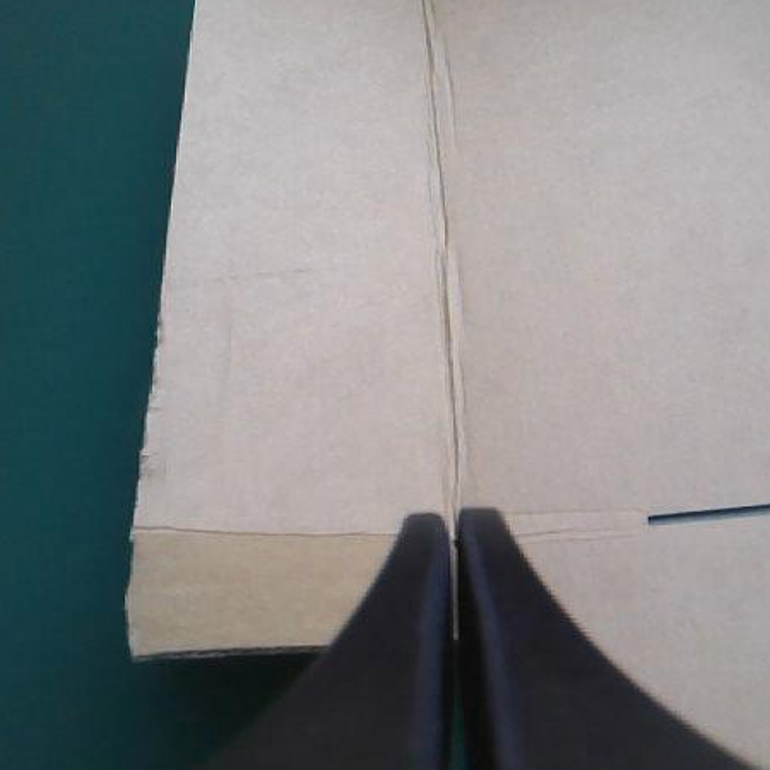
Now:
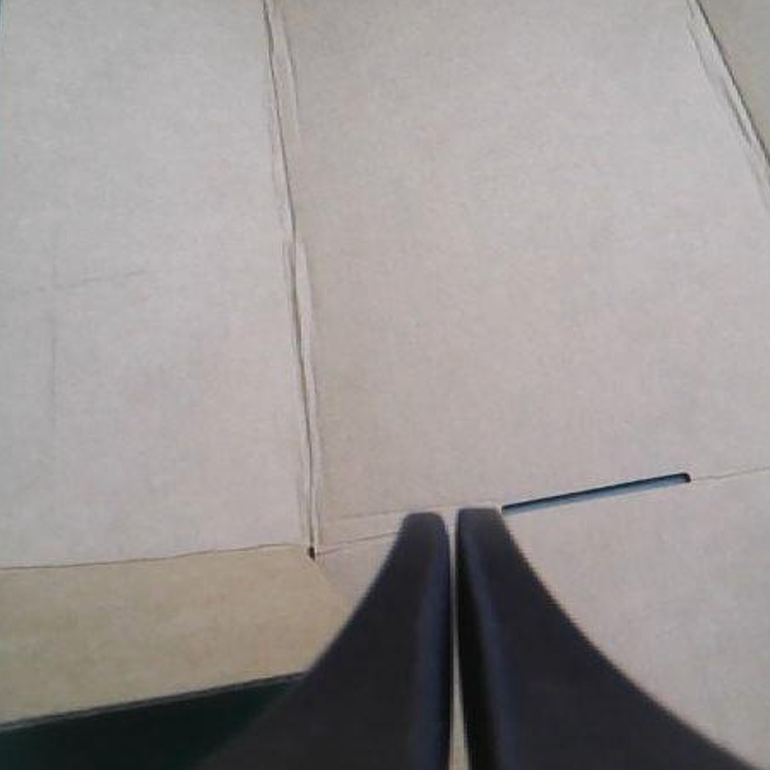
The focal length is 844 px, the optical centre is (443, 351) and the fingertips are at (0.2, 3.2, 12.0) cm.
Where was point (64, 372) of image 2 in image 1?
[237, 356]
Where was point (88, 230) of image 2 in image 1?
[261, 228]
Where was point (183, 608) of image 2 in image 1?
[344, 576]
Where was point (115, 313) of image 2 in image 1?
[283, 306]
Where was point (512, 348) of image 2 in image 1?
[661, 361]
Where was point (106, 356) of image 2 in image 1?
[275, 345]
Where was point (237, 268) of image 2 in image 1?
[393, 271]
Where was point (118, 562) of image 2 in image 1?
[280, 533]
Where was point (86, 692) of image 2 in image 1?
[268, 633]
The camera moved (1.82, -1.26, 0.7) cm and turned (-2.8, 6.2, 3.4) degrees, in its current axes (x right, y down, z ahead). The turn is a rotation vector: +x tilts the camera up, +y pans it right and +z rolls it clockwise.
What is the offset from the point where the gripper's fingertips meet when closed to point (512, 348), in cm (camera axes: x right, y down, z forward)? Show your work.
Same point in image 1: (661, 361)
Lens distortion: small
With the camera's turn undone = (661, 361) rotated by (2.8, -6.2, -3.4) degrees = (565, 310)
Parallax in x = 565 − 512 = 53 px
Pixels from centre = 565 − 443 = 122 px
Depth = (focal length × move right − pixels from centre × move ahead) ÷ parallax = (844 × 1.82 − 122 × 0.7) ÷ 53 = (1536.08 − 85.4) ÷ 53 = 1450.68 ÷ 53 = 27.4 cm
Right of the camera = (x − centre x) × depth ÷ focal length = (512 − 443) × 27.4 ÷ 844 = 2.2 cm
Down from the camera = (y − centre y) × depth ÷ focal length = (348 − 351) × 27.4 ÷ 844 = -0.1 cm
From the fingertips = (right, down, depth) − fingertips = (2.2, -0.1, 27.4) − (0.2, 3.2, 12.0) = (2.0, -3.3, 15.4) cm
Between the fingers? no
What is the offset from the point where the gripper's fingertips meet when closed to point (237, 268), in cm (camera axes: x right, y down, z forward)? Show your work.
Same point in image 1: (393, 271)
Lens distortion: small
With the camera's turn undone = (393, 271) rotated by (2.8, -6.2, -3.4) degrees = (294, 234)
Parallax in x = 294 − 237 = 57 px
Pixels from centre = 294 − 443 = -149 px
Depth = (focal length × move right − pixels from centre × move ahead) ÷ parallax = (844 × 1.82 − (-149) × 0.7) ÷ 57 = (1536.08 − (-104.3)) ÷ 57 = 1640.38 ÷ 57 = 28.8 cm
Right of the camera = (x − centre x) × depth ÷ focal length = (237 − 443) × 28.8 ÷ 844 = -7.0 cm
Down from the camera = (y − centre y) × depth ÷ focal length = (268 − 351) × 28.8 ÷ 844 = -2.8 cm
From the fingertips = (right, down, depth) − fingertips = (-7.0, -2.8, 28.8) − (0.2, 3.2, 12.0) = (-7.2, -6.0, 16.8) cm
Between the fingers? no
